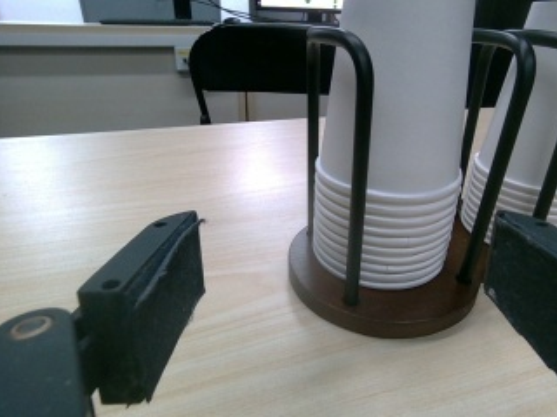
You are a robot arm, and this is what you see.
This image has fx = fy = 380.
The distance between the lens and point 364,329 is 0.177 metres.
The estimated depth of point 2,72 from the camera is 1.304 metres.
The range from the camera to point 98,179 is 0.349 metres.
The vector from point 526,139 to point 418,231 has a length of 0.085 metres.
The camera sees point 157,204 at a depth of 0.305 metres.
